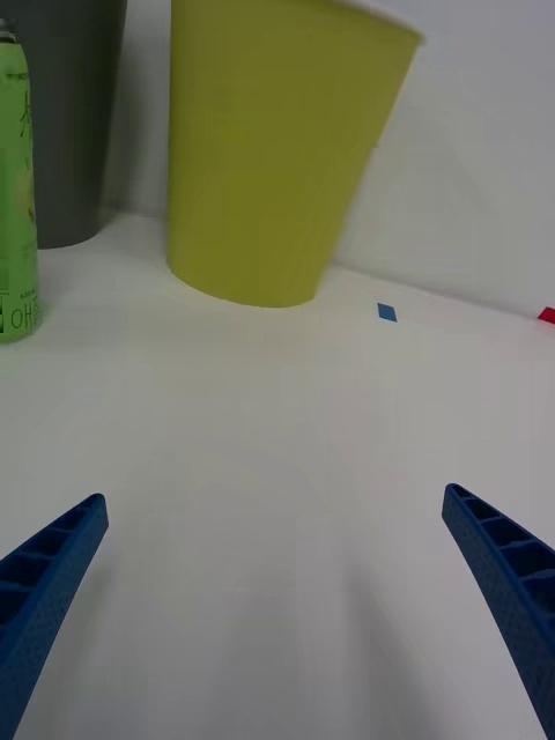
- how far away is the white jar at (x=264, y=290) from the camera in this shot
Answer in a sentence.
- I don't see a white jar.
- Can you measure the point at (x=454, y=355) to the gray bin at (x=64, y=117)? Tell me briefly.
- Roughly 39.5 centimetres.
- Point to a green-labelled plastic bottle.
- (x=17, y=186)
- Find the light green bin. Give the pixel, then the depth in centimetres.
- (x=279, y=145), 33.0 centimetres
